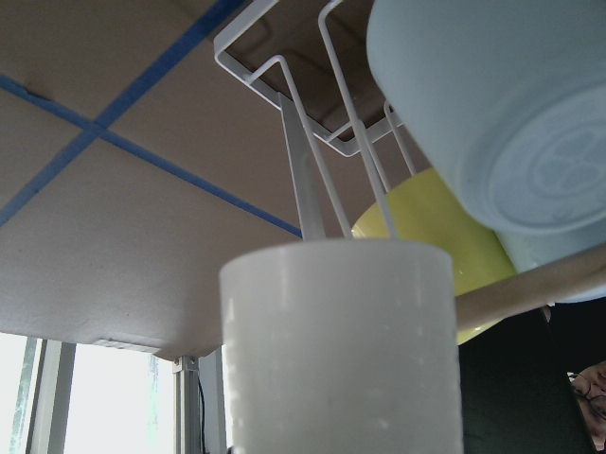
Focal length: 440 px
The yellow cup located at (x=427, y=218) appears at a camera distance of 0.225 m.
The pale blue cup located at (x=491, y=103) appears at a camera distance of 0.103 m.
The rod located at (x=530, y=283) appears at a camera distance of 0.156 m.
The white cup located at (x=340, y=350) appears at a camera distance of 0.087 m.
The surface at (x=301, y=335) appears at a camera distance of 0.088 m.
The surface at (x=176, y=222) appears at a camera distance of 0.396 m.
